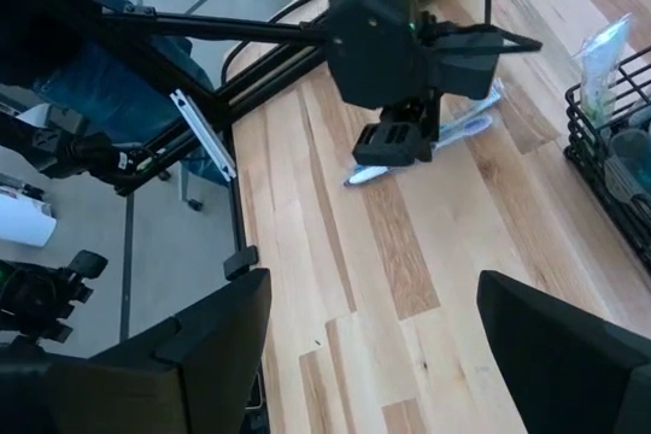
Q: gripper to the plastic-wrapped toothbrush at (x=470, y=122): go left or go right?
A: Right.
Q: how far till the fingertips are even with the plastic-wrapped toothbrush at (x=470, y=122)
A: 13.7 inches.
